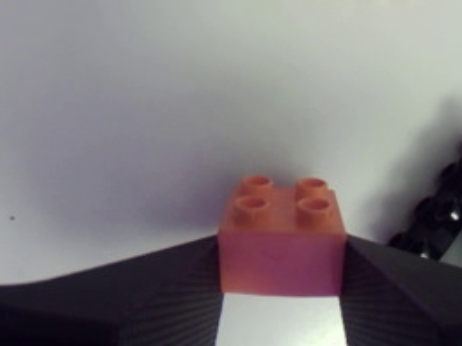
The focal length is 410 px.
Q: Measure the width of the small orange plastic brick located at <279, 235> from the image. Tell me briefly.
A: Close to 3.3 cm.
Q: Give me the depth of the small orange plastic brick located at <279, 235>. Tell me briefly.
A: Roughly 10.0 cm.
